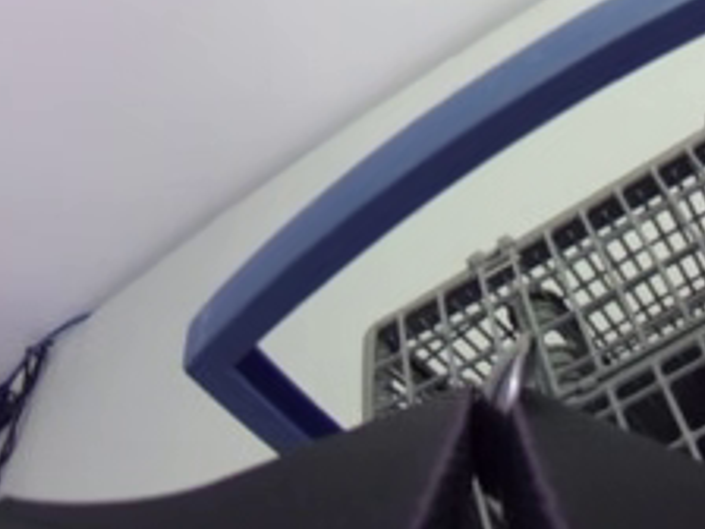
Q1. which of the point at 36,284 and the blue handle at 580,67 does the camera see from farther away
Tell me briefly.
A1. My answer is the point at 36,284.

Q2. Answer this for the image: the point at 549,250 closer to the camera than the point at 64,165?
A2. yes

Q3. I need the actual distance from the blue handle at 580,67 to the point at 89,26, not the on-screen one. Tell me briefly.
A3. The distance is about 0.597 meters.

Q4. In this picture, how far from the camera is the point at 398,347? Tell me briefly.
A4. Roughly 0.261 meters.

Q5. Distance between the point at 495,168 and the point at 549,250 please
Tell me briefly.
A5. Roughly 0.258 meters in a straight line.

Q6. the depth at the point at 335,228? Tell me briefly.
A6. Close to 0.142 meters.

